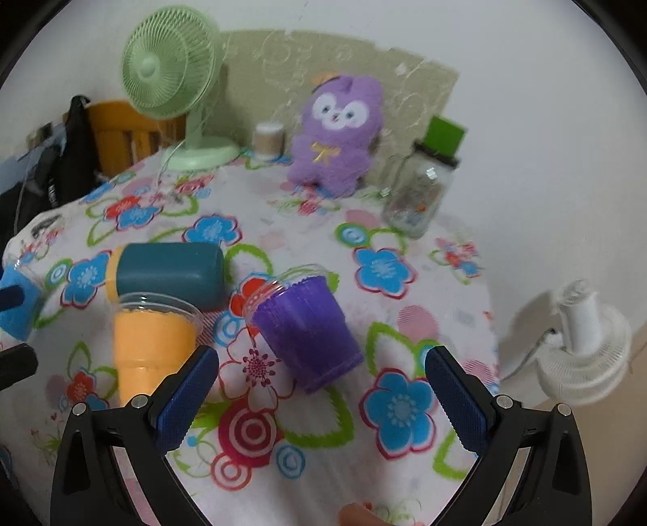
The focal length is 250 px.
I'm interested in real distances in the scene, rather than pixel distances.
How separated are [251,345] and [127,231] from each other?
0.245 m

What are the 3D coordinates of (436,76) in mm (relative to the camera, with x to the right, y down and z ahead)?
(200, -348, 293)

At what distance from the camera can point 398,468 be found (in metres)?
0.151

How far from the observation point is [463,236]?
421 mm

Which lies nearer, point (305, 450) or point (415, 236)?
point (305, 450)

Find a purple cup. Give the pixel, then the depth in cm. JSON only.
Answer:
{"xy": [307, 328], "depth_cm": 16.6}

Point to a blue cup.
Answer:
(16, 304)

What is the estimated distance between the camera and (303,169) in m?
0.388

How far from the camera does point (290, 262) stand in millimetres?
282

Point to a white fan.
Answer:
(582, 348)

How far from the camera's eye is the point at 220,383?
176 mm

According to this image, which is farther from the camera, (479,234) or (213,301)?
(479,234)

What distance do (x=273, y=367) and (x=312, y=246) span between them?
0.531 feet

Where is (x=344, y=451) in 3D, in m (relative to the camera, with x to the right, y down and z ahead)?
(0.018, 0.135, 0.158)

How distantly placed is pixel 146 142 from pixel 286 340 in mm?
745

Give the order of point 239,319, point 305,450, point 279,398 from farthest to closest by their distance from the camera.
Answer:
point 239,319, point 279,398, point 305,450

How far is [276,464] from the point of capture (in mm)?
142

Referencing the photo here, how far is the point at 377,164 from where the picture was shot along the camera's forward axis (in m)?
0.445

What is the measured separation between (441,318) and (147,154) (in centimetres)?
83.1

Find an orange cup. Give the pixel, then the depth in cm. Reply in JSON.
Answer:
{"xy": [152, 340], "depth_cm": 12.6}

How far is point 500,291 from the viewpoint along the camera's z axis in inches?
20.68
